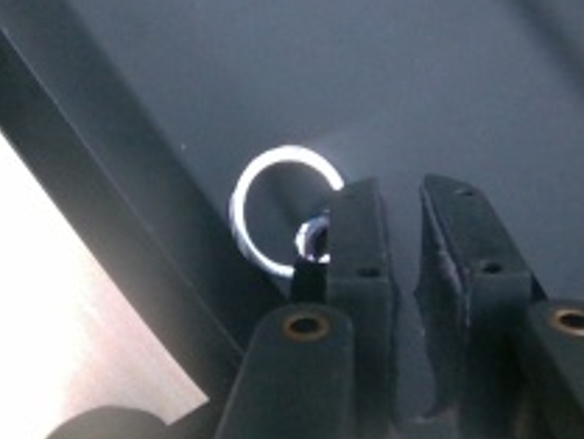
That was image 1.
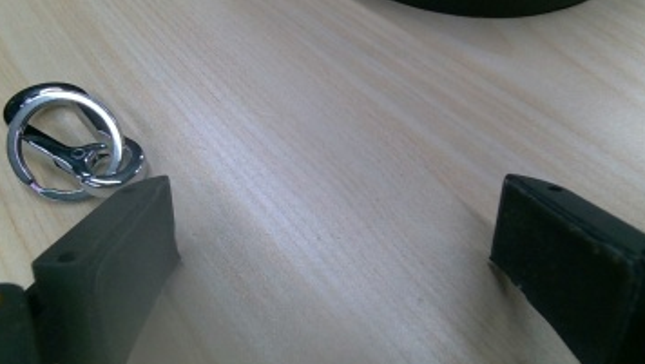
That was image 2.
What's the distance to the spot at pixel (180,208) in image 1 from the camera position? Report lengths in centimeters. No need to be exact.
I'd estimate 15 centimetres.
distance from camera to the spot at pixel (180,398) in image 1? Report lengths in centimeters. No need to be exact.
16 centimetres, roughly.
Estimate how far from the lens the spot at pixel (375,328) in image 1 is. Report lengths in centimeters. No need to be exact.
Roughly 8 centimetres.
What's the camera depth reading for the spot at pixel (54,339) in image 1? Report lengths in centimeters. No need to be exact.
I'd say 16 centimetres.
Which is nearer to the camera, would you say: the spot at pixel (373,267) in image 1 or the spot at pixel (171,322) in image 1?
The nearer one is the spot at pixel (373,267) in image 1.
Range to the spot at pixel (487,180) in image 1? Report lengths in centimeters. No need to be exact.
I'd estimate 15 centimetres.
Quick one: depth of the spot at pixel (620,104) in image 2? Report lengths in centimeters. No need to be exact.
Around 13 centimetres.
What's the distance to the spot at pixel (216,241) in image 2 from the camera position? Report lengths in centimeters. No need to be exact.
Approximately 10 centimetres.
